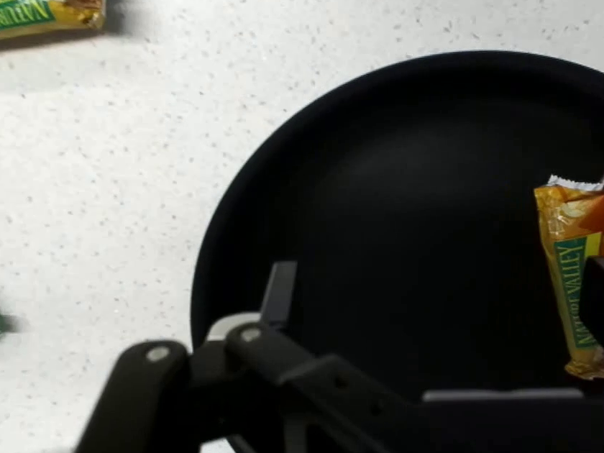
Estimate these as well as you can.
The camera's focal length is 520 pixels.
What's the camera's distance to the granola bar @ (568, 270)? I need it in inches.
about 10.7 in

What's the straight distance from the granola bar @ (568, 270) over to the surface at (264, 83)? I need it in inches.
about 7.7 in

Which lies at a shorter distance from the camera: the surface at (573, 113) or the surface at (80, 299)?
the surface at (573, 113)

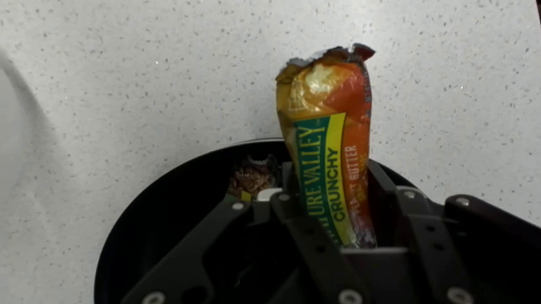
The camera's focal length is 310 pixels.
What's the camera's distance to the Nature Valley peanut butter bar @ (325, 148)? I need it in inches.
about 5.2 in

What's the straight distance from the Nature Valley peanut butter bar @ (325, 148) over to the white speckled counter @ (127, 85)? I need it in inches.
about 7.4 in

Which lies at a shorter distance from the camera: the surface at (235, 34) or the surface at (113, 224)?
the surface at (235, 34)

